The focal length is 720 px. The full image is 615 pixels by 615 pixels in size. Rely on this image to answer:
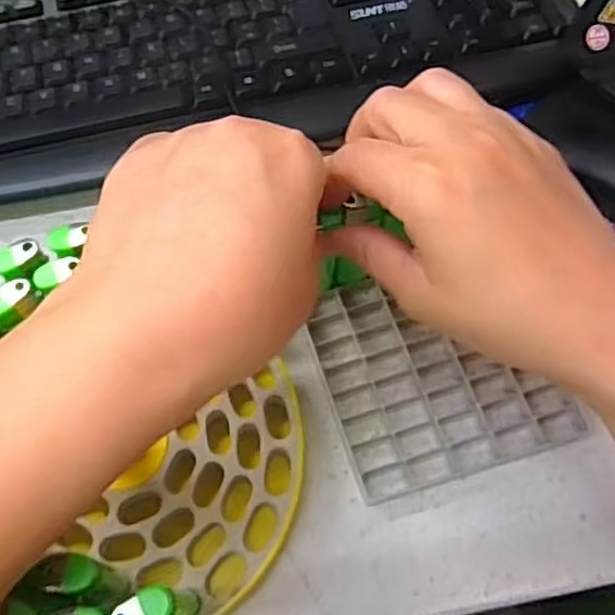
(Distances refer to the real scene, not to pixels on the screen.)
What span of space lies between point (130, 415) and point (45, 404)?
21 millimetres

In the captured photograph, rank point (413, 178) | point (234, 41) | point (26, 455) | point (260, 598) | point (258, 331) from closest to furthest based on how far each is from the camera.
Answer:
point (26, 455) → point (258, 331) → point (413, 178) → point (260, 598) → point (234, 41)

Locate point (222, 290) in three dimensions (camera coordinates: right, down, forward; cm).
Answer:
(-2.3, -0.6, 19.3)

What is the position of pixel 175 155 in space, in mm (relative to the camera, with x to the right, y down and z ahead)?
(-41, -47, 211)

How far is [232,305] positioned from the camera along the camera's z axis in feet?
0.64

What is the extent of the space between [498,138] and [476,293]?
0.05m

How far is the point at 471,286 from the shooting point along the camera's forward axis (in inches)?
9.23

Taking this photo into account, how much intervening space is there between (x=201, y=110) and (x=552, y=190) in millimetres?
206

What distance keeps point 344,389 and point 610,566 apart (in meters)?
0.13

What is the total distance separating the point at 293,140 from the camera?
21.6 cm

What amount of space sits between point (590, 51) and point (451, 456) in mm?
222

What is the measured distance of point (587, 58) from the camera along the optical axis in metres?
0.39

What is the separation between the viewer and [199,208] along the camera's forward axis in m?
0.20

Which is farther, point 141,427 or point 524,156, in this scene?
point 524,156

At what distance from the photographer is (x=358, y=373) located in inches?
14.06

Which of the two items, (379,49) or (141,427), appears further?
(379,49)

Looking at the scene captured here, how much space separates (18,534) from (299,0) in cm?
34.3

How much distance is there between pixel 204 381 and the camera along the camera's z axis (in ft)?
0.63

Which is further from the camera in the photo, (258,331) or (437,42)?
(437,42)

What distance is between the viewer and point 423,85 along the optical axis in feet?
0.85

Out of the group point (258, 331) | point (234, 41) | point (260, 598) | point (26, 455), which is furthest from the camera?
point (234, 41)

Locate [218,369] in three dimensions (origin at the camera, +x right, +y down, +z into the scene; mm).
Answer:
(-24, 15, 194)

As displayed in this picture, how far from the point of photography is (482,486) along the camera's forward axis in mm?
341
